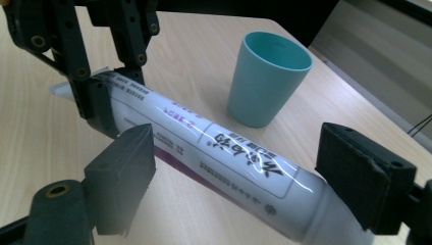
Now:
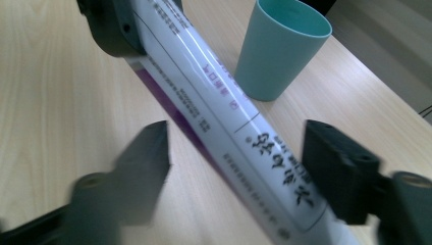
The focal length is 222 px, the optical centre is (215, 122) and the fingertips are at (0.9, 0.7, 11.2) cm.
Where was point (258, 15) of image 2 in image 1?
[244, 53]
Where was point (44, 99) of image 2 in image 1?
[49, 136]
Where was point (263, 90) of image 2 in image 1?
[255, 118]
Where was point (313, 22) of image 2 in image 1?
[296, 56]
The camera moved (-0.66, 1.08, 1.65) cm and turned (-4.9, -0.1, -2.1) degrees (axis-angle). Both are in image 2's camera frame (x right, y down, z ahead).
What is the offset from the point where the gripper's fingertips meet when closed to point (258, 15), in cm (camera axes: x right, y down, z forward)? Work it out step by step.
Same point in image 1: (244, 53)
Lens distortion: small
Corrected for the turn = (244, 53) rotated by (4.9, 0.1, 2.1) degrees = (248, 33)
Shift in y = 33 - 15 = 18 px
Pixels from centre = 33 - 122 = -89 px
Depth = (focal length * move down - pixels from centre * move ahead) / shift = (222 * 1.08 - (-89) * 1.65) / 18 = (239.76 - (-146.85)) / 18 = 386.61 / 18 = 21.5 cm
Right of the camera = (x - centre x) * depth / focal length = (258 - 215) * 21.5 / 222 = 4.2 cm
Down from the camera = (y - centre y) * depth / focal length = (15 - 122) * 21.5 / 222 = -10.4 cm
From the fingertips = (right, down, depth) - fingertips = (4.2, -10.4, 21.5) - (0.9, 0.7, 11.2) = (3.3, -11.1, 10.3) cm
Between the fingers? no
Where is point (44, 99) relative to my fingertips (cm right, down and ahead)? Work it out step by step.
Same point in image 1: (49, 136)
Lens distortion: small
Corrected for the turn = (49, 136) rotated by (4.9, 0.1, 2.1) degrees = (50, 111)
Shift in y = 111 - 99 = 12 px
Pixels from centre = 111 - 122 = -11 px
Depth = (focal length * move down - pixels from centre * move ahead) / shift = (222 * 1.08 - (-11) * 1.65) / 12 = (239.76 - (-18.15)) / 12 = 257.91 / 12 = 21.5 cm
Right of the camera ≈ -16.8 cm
Down from the camera ≈ -2.2 cm
From the fingertips = (right, down, depth) - fingertips = (-16.8, -2.2, 21.5) - (0.9, 0.7, 11.2) = (-17.7, -2.9, 10.3) cm
Between the fingers? no
